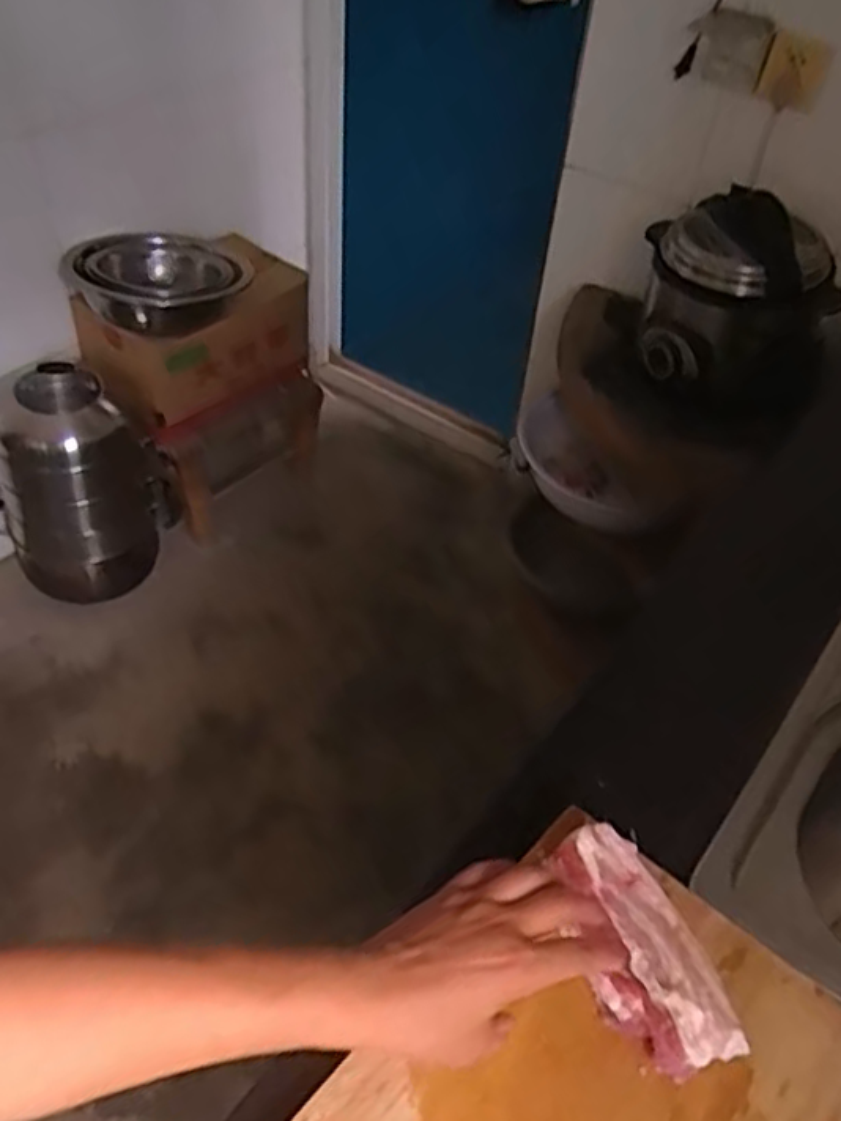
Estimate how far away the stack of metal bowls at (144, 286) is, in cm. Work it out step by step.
Edge pixels: (59, 272), (252, 272)
Actual size ≈ 37.8 cm
Size in the image = 252 − 59 = 193 px
Focal length ≈ 900 px
Distance = focal length × actual size ÷ size in the image = 900 × 37.8 ÷ 193 = 176.3 cm
